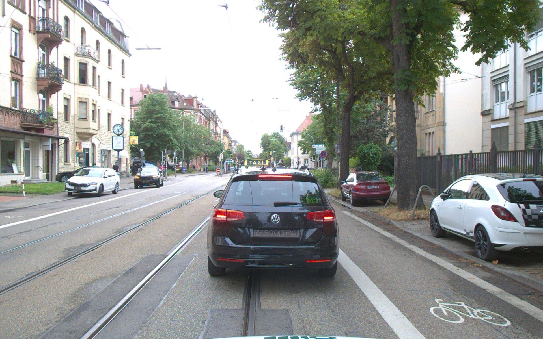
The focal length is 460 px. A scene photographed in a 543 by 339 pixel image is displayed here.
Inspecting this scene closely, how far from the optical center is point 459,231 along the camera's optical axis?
368 inches

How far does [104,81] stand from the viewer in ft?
165

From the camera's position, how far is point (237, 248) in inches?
217

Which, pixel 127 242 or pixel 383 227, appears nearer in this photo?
pixel 127 242

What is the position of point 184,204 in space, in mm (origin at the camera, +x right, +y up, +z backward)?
(-3770, -1481, -18837)

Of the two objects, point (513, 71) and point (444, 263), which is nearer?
point (444, 263)

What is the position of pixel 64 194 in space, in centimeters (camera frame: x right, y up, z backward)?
(-1156, -145, -2491)

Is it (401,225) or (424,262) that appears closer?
(424,262)

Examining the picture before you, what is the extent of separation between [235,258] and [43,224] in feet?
30.1

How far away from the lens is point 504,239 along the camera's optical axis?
305 inches

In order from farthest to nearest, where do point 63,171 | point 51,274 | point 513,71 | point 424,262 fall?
point 63,171
point 513,71
point 424,262
point 51,274

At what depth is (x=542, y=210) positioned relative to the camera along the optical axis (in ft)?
25.3

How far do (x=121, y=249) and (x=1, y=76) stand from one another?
27.5m

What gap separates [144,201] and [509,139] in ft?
69.5

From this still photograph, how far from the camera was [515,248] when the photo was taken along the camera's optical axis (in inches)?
305

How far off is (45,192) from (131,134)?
4224 centimetres

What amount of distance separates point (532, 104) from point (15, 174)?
109 feet

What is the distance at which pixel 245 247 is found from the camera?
547 cm

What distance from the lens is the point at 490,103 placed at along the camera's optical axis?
29433 millimetres

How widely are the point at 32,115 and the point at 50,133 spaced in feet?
5.87

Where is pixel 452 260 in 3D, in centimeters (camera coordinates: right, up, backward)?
(312, -158, -806)

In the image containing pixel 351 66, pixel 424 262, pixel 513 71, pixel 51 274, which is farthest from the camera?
pixel 513 71

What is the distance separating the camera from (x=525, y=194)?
7.89 metres
